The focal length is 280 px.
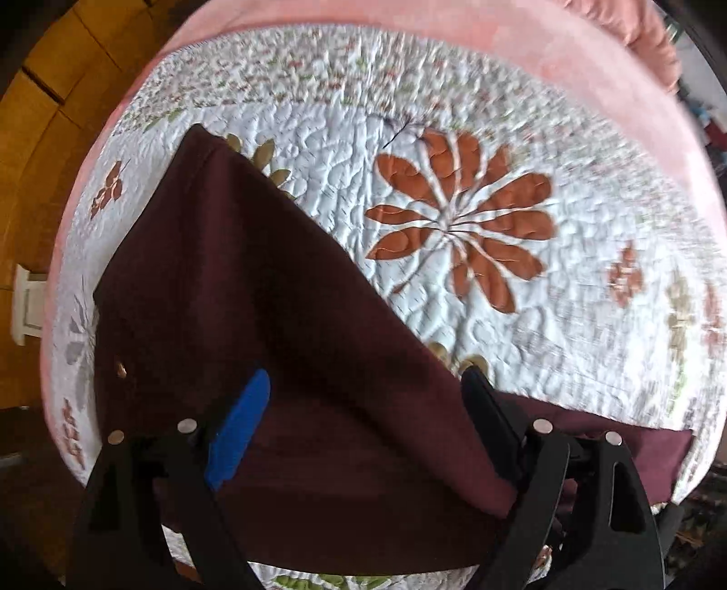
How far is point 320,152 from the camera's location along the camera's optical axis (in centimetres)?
19.1

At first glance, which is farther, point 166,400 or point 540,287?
point 540,287

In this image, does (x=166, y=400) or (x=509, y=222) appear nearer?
(x=166, y=400)

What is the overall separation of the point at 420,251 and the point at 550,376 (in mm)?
144

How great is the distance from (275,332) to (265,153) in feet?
0.46

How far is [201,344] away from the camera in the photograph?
18.2 centimetres

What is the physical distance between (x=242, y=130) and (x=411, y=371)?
23.3cm

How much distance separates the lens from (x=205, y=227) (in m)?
0.18

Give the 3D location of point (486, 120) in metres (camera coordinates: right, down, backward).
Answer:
(0.111, -0.165, -0.200)

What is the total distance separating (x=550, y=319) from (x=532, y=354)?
32mm

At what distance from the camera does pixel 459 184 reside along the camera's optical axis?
192mm

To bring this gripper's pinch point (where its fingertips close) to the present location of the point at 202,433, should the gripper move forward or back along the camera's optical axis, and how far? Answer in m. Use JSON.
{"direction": "back", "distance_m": 0.061}

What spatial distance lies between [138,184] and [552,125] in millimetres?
421

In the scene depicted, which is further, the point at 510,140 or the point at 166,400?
the point at 510,140

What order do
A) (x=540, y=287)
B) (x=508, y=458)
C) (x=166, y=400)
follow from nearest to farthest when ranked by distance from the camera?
(x=508, y=458)
(x=166, y=400)
(x=540, y=287)

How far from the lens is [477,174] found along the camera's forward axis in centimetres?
19.4

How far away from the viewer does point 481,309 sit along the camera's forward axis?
0.605ft

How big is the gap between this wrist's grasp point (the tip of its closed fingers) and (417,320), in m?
0.07

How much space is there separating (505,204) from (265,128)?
205 millimetres

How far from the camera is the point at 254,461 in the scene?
161 millimetres

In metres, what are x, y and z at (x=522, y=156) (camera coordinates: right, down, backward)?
(0.141, -0.129, -0.198)

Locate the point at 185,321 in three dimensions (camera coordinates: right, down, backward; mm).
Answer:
(-137, 16, -183)

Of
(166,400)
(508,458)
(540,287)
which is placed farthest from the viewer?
(540,287)

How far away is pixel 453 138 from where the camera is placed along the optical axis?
19.6 centimetres

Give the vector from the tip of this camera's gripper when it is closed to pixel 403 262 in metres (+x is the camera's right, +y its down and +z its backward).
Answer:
(0.026, -0.061, -0.055)

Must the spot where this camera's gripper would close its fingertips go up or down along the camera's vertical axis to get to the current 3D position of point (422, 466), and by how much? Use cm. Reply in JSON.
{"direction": "down", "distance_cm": 8.1}

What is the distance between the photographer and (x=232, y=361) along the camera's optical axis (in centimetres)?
18.2
